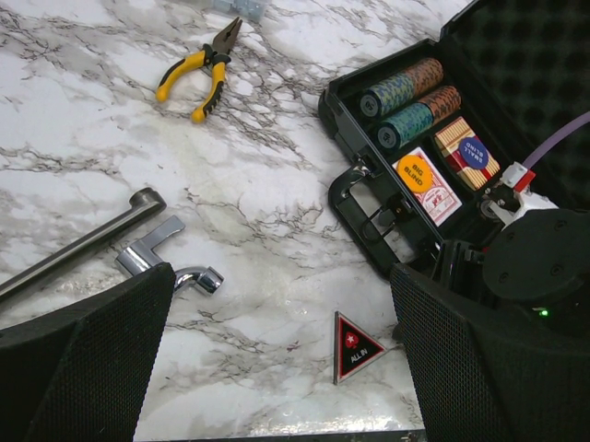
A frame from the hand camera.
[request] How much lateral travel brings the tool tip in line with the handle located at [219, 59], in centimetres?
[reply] 8.1cm left
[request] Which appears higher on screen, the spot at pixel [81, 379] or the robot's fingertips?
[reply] the robot's fingertips
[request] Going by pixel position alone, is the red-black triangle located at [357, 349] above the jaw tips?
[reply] no
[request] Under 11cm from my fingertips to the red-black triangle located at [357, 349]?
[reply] no
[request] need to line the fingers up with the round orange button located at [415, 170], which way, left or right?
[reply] right
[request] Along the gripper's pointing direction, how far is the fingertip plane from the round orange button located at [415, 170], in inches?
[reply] 9.7in
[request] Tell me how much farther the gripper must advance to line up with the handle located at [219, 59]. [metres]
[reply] 0.320m
